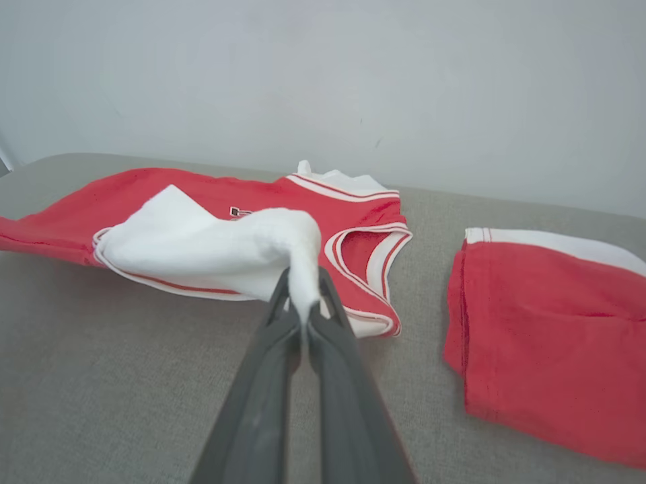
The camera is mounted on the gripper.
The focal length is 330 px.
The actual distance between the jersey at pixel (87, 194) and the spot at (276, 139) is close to 13.2 inches.
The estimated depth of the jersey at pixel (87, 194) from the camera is 15.4 inches.
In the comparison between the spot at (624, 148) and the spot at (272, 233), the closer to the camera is the spot at (272, 233).
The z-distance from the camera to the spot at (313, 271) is 3.7 inches.
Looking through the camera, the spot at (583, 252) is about 9.4 inches away.
